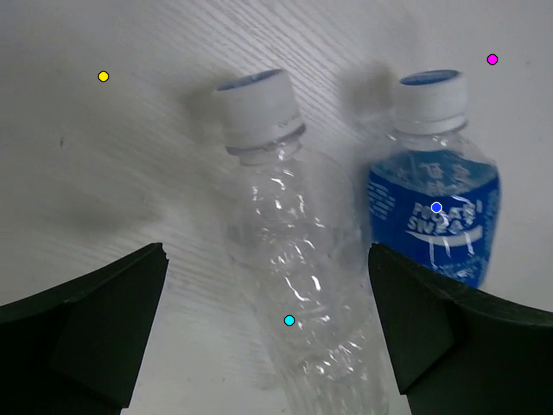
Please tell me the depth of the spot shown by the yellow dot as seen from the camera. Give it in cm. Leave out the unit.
13.0

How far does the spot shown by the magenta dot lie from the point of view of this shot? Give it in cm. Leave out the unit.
19.5

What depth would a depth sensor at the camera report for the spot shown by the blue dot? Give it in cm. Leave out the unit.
15.1

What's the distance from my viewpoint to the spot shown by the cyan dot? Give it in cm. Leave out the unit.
21.9

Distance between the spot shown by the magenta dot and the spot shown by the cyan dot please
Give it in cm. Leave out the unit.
20.0

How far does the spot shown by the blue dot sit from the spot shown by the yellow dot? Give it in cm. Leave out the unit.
14.9

